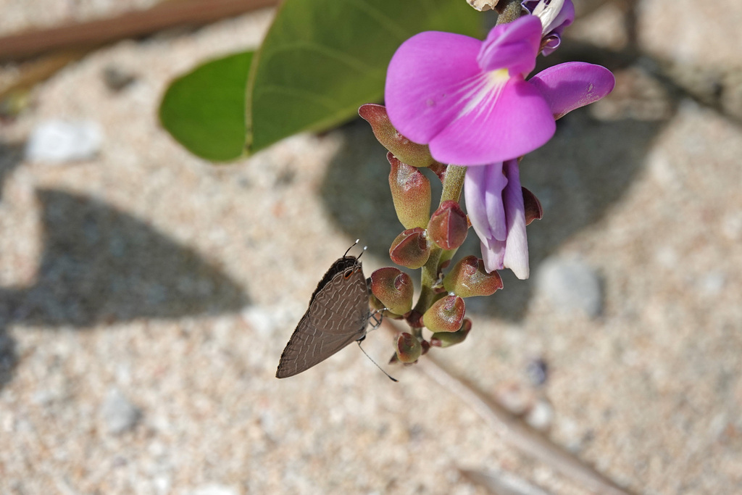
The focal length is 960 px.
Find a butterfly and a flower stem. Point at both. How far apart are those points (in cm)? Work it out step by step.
Butterfly: pixel (330, 317), depth ≈ 12.8 cm
Flower stem: pixel (435, 251), depth ≈ 13.3 cm
Gap in the image plane ≈ 1.7 cm
Depth gap = 13.3 - 12.8 = 0.5 cm
Total distance = sqrt(gap in the image plane^2 + depth gap^2) = sqrt(1.7^2 + 0.5^2) = 1.8 cm
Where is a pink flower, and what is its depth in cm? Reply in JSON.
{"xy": [488, 116], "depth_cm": 11.6}
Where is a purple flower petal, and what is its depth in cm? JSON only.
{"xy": [495, 126], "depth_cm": 11.5}
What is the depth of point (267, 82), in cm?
19.7
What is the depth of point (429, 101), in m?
0.116
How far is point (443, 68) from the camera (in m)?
0.118
